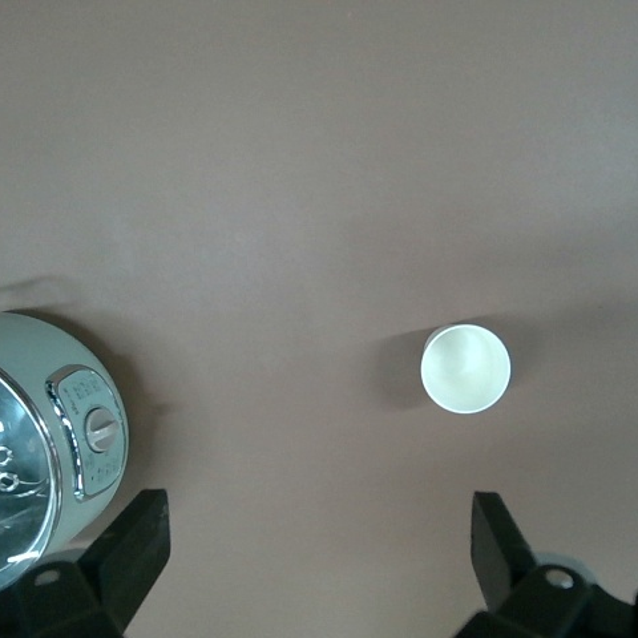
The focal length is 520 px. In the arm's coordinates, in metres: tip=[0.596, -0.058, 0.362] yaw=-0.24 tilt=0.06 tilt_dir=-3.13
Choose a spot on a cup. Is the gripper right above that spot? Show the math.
Cup: at (464, 358)
Where the gripper would land: (362, 348)
Gap right in the image ~ 0.102 m
Gap up in the image ~ -0.010 m
Image right, in the arm's axes = (cos(yaw), sin(yaw)) = (cos(-0.24), sin(-0.24)) = (0.971, -0.238)
Image up, in the arm's axes = (-sin(yaw), cos(yaw)) = (0.238, 0.971)
Move = gap right * image right + gap up * image up = 0.102 * (0.971, -0.238) + (-0.010) * (0.238, 0.971) = (0.097, -0.034) m
Goal = tip + move = (0.596, -0.058) + (0.097, -0.034) = (0.693, -0.092) m
Distance to move = sqrt(0.097**2 + (-0.034)**2) = 0.103 m
Lined up (within 0.02 m)? 0.103 >= 0.02, so no
